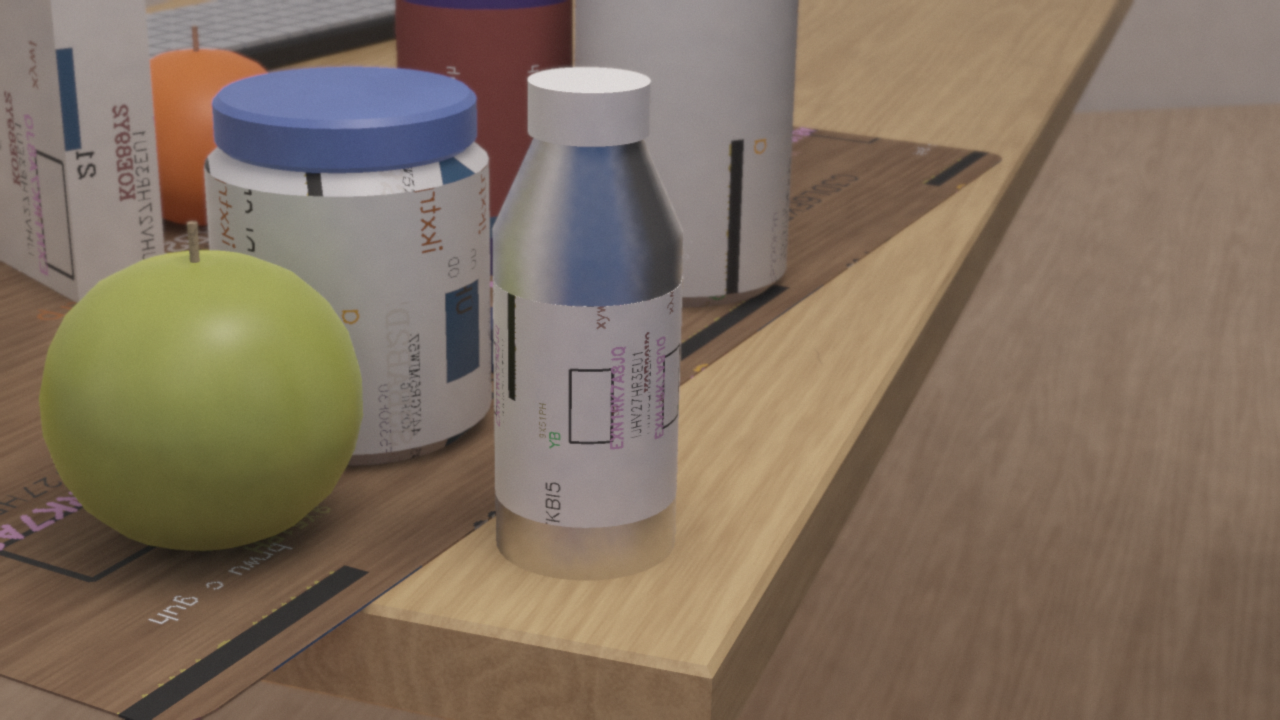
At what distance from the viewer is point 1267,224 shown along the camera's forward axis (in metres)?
3.431

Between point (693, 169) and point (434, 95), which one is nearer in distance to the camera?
point (434, 95)

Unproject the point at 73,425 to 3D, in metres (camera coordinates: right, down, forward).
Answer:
(-0.138, 0.016, 0.445)

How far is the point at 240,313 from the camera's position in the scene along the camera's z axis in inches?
17.63

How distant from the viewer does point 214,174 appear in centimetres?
51.5

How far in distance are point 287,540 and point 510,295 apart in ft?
0.312

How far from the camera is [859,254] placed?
0.736m

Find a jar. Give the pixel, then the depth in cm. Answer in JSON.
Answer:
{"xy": [370, 231], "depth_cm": 50.2}

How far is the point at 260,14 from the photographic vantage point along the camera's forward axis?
3.717ft

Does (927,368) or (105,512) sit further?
(927,368)

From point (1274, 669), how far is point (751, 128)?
1.431 meters

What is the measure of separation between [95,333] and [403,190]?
97 mm

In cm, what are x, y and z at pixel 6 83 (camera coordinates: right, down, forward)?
(-23.0, -10.0, 66.4)

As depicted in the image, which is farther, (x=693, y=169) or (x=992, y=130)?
(x=992, y=130)

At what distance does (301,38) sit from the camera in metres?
1.074

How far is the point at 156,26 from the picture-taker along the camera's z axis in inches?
42.73

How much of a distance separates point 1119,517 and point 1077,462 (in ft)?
0.541

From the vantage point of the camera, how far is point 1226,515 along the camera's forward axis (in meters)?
2.226
